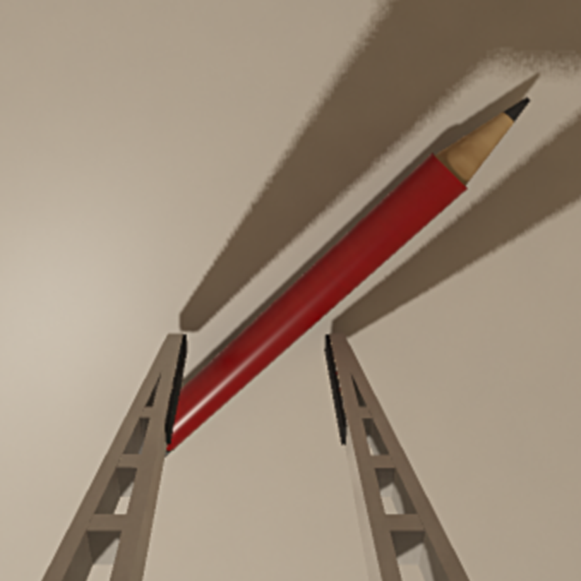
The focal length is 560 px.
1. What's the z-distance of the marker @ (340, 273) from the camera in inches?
5.1 in
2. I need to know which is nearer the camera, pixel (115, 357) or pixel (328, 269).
Pixel (328, 269)
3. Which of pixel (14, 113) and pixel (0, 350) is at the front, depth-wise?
Pixel (14, 113)
